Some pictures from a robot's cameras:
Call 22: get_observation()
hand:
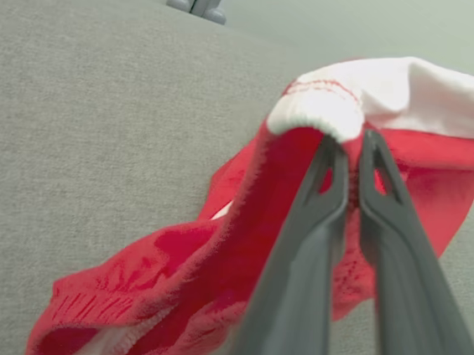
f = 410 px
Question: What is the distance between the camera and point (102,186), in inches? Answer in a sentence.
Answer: The camera is 11.4 inches from point (102,186).

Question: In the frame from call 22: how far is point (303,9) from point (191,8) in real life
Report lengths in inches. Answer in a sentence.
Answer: It comes to 8.6 inches.

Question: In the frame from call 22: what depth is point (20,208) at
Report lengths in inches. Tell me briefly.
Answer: Depth: 10.4 inches.

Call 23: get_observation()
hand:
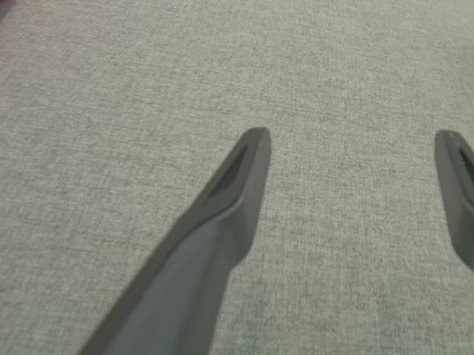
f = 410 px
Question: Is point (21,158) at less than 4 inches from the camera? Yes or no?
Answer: no

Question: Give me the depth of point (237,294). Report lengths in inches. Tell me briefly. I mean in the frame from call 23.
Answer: Close to 6.0 inches.

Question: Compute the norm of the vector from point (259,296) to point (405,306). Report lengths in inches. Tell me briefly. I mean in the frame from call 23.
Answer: 2.1 inches or so.

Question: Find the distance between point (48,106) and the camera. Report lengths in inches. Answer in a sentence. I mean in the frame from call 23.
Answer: I'd estimate 7.9 inches.

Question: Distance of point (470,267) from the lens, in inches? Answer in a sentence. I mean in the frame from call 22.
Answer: Its depth is about 15.4 inches.

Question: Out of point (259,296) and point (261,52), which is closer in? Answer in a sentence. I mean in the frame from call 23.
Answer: That's point (259,296).

